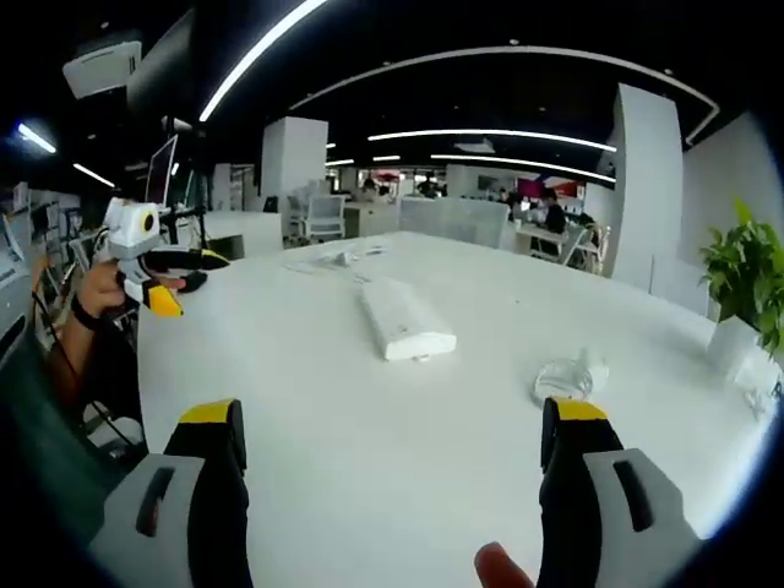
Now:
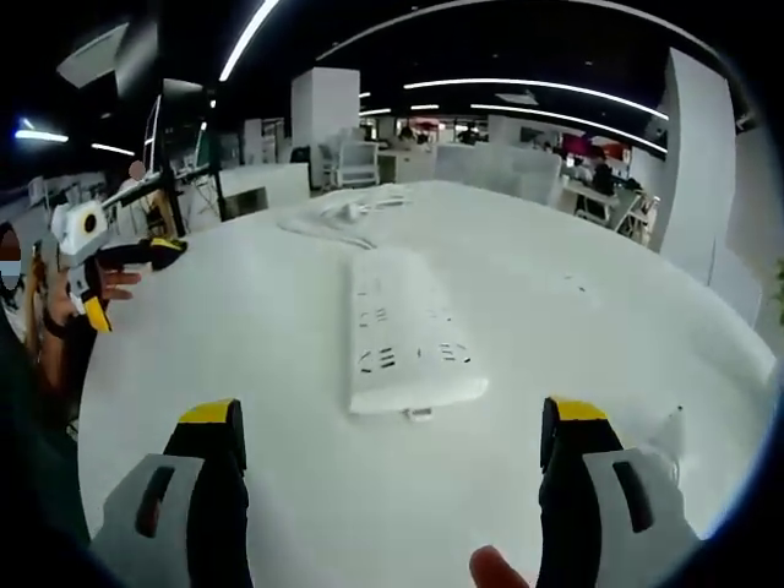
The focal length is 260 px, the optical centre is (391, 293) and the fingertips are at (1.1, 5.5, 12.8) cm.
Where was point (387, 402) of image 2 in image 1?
[405, 351]
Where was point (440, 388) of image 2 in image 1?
[431, 342]
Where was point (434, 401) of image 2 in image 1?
[429, 351]
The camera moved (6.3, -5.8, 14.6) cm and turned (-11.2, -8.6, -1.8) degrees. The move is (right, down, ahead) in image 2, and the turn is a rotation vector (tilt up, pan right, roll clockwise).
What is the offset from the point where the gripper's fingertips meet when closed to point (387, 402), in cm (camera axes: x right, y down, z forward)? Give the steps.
Same point in image 1: (405, 351)
Lens distortion: small
Without the rotation = (405, 351) rotated by (11.2, 8.6, 1.8) degrees = (443, 301)
Parallax in y = 301 − 402 = -101 px
Pixels from centre = 301 − 293 = 8 px
Depth = (focal length × move down − pixels from centre × move ahead) / parallax = (260 × (-5.8) − 8 × 14.6) / (-101) = (-1508 − 116.8) / (-101) = -1624.8 / (-101) = 16.1 cm
Right of the camera ≈ -0.2 cm
Down from the camera ≈ 7.2 cm
From the fingertips = (right, down, depth) − fingertips = (-0.2, 7.2, 16.1) − (1.1, 5.5, 12.8) = (-1.3, 1.7, 3.3) cm
Would closing now pinch that exact spot? no
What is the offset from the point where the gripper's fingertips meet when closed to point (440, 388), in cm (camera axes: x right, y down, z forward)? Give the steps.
Same point in image 1: (431, 342)
Lens distortion: small
Without the rotation = (431, 342) rotated by (11.2, 8.6, 1.8) degrees = (470, 293)
Parallax in y = 293 − 388 = -95 px
Pixels from centre = 293 − 293 = 0 px
Depth = (focal length × move down − pixels from centre × move ahead) / parallax = (260 × (-5.8) − 0 × 14.6) / (-95) = (-1508 − 0) / (-95) = -1508 / (-95) = 15.9 cm
Right of the camera ≈ 3.2 cm
Down from the camera ≈ 6.3 cm
From the fingertips = (right, down, depth) − fingertips = (3.2, 6.3, 15.9) − (1.1, 5.5, 12.8) = (2.1, 0.8, 3.1) cm
Would closing now pinch that exact spot? no
